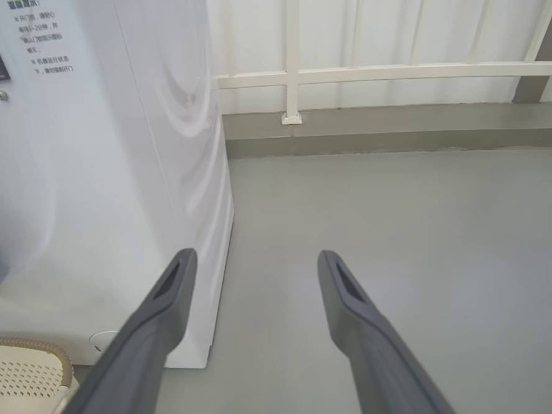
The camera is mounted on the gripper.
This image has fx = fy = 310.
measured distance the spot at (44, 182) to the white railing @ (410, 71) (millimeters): 995
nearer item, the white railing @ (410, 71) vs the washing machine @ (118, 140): washing machine
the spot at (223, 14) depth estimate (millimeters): 845
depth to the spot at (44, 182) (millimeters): 257
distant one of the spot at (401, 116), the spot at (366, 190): spot at (401, 116)
